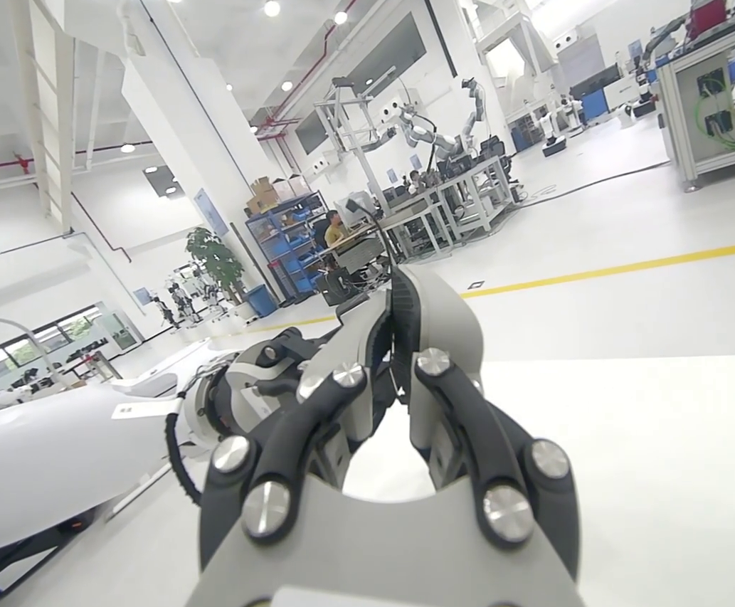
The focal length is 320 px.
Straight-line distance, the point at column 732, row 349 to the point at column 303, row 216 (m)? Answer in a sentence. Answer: Taking depth into account, the point at column 732, row 349 and the point at column 303, row 216 are 4.67 meters apart.
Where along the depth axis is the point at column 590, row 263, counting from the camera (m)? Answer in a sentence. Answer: In camera coordinates, the point at column 590, row 263 has a depth of 1.98 meters.
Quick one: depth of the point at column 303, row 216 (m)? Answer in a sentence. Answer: The camera depth at the point at column 303, row 216 is 4.84 meters.
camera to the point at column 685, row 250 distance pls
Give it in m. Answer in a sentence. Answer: Seen from the camera, the point at column 685, row 250 lies at a depth of 1.61 meters.
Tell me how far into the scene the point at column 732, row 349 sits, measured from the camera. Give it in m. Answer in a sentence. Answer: The camera sees the point at column 732, row 349 at a depth of 1.03 meters.
